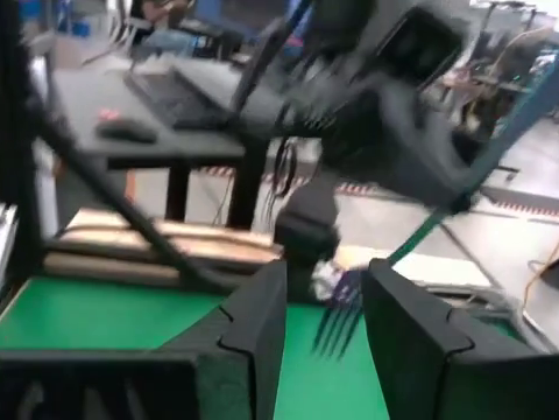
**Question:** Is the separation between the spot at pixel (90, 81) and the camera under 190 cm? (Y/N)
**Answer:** Y

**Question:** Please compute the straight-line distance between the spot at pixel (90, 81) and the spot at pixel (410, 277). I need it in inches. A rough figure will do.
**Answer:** Straight line: 38 in.

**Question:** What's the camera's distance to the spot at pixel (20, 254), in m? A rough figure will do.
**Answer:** The depth is 0.48 m.

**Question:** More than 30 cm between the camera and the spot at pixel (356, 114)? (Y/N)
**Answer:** N

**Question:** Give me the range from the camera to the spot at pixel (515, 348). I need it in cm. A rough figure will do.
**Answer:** Approximately 6 cm.

